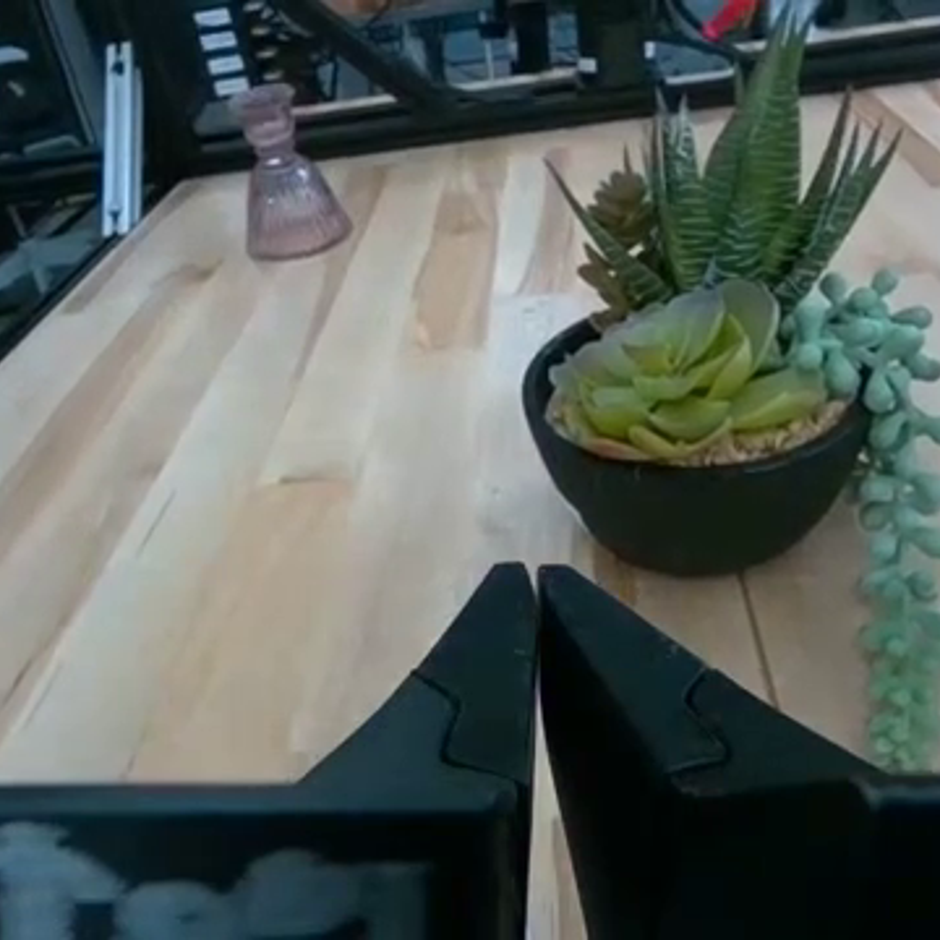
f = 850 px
**Question:** The plant at (661, 387) is how far from the camera (centimeters)? Round it.
**Answer:** 22

**Question:** What's your best estimate of how long the plant at (661, 387) is (centimeters)? Round it.
**Answer:** 6

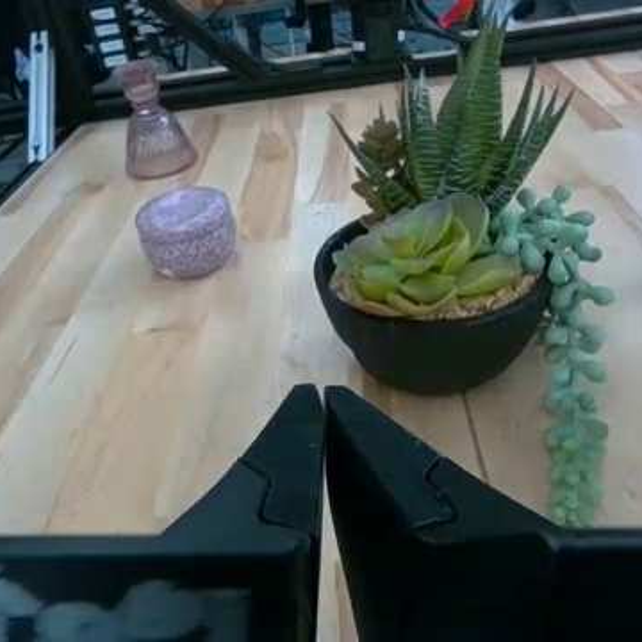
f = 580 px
**Question:** The lilac holder at (186, 225) is how far from the camera (centimeters)? Round it.
**Answer:** 35

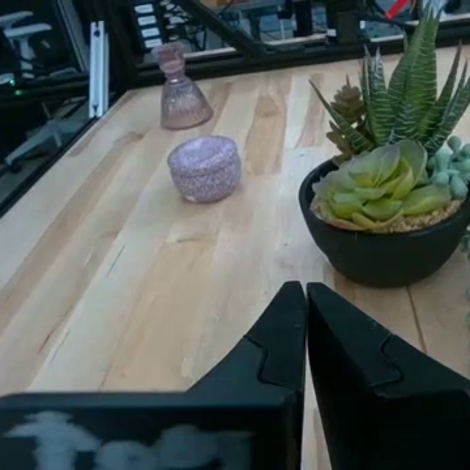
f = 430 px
**Question:** The potted succulent at (397, 200) is how far from the camera (centimeters)? Round it.
**Answer:** 22

